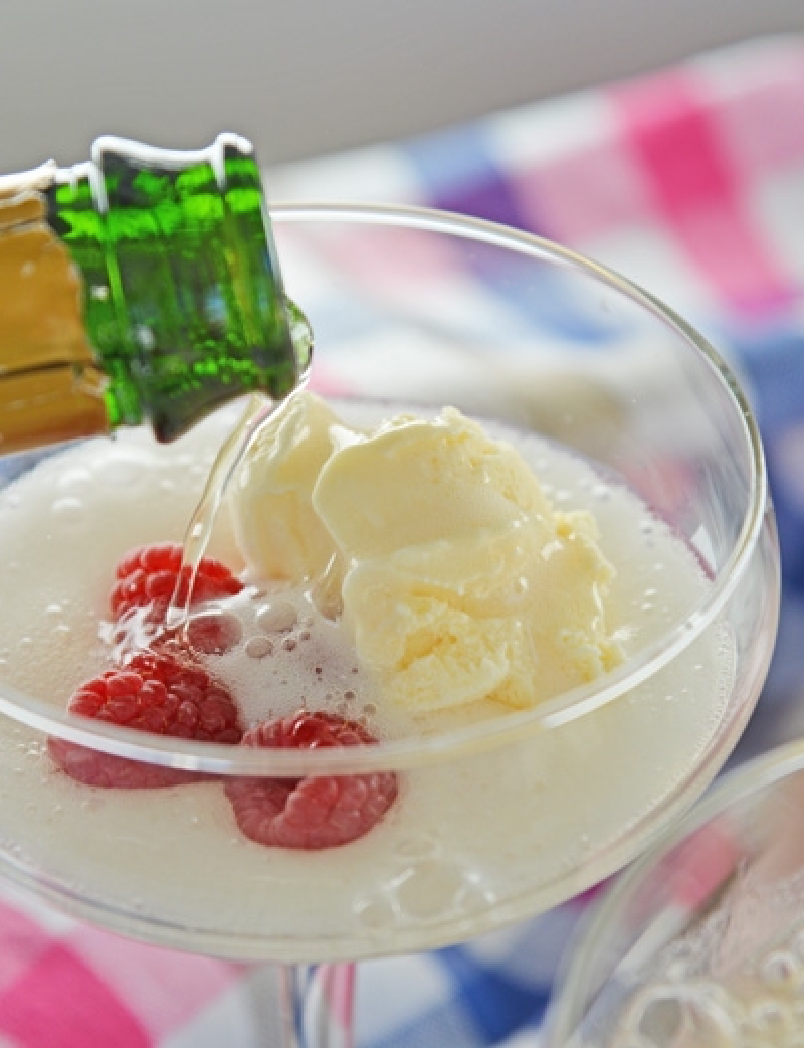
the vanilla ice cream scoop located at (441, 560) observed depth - 31.2 cm
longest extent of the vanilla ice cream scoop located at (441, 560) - 4.9 cm
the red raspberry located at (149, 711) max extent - 2.1 cm
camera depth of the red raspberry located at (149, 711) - 30.0 cm
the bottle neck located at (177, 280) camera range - 28.9 cm
